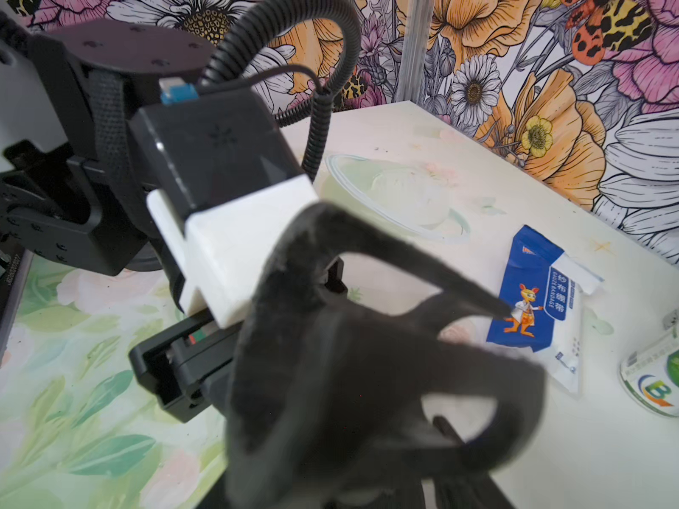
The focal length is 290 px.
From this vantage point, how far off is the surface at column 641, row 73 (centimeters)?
35.5 centimeters.
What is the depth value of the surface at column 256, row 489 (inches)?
2.0 inches.
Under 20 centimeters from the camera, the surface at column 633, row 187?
No.
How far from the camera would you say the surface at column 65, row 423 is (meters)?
0.226 meters.
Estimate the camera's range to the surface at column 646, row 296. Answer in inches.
12.0 inches.
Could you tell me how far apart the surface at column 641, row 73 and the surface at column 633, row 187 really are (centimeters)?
13.6 centimeters.
